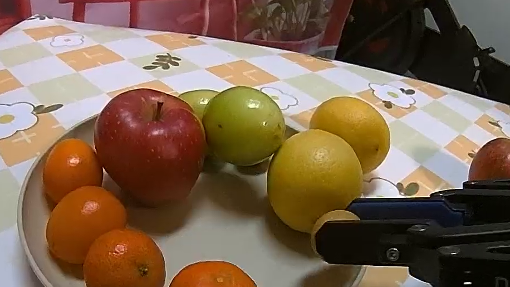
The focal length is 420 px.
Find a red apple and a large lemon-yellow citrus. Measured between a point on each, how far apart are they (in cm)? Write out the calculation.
Red apple: pixel (149, 134), depth ≈ 21.0 cm
Large lemon-yellow citrus: pixel (316, 175), depth ≈ 21.3 cm
Offset in the image plane ≈ 8.9 cm
Depth offset = 21.3 - 21.0 = 0.3 cm
Total distance = √(offset in the image plane² + depth offset²) = √(8.9² + 0.3²) = 8.9 cm
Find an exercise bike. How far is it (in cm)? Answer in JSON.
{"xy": [387, 34], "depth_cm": 125.7}
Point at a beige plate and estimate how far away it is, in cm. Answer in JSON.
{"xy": [226, 220], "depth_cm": 24.5}
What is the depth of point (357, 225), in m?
0.161
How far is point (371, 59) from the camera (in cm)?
135.0
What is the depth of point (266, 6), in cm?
102.8
